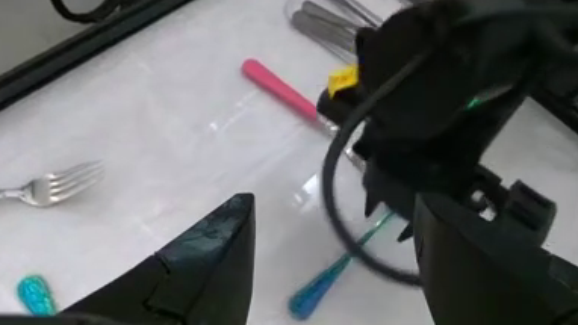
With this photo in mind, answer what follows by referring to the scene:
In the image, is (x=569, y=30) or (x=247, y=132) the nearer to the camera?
(x=569, y=30)

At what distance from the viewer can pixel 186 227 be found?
0.412 metres

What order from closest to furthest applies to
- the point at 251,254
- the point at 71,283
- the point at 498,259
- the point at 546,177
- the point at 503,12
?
the point at 498,259, the point at 251,254, the point at 503,12, the point at 71,283, the point at 546,177

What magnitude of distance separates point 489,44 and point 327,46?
349 mm

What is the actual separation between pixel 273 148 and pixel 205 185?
76 millimetres

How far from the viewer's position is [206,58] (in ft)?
1.635

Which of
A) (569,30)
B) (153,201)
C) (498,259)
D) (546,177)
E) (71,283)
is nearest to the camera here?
(498,259)

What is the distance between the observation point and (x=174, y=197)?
1.381 ft

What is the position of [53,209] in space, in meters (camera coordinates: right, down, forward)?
(-0.188, 0.037, 0.390)

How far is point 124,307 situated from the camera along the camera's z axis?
61 millimetres

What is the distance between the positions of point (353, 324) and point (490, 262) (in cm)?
35.8

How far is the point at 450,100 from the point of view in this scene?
227 millimetres

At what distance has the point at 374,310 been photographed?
0.419 m

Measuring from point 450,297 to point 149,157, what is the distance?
37.7 centimetres

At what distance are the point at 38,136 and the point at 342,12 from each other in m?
0.357

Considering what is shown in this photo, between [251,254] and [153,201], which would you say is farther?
[153,201]

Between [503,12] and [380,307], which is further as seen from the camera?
[380,307]

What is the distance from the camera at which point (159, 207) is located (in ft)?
1.355

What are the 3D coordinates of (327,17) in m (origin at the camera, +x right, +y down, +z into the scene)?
(0.044, -0.168, 0.558)

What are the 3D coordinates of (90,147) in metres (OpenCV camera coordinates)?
(-0.172, -0.013, 0.422)

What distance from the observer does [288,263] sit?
41.9 centimetres

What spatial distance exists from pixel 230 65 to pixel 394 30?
0.960 feet

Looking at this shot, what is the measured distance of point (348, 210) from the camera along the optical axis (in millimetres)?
457
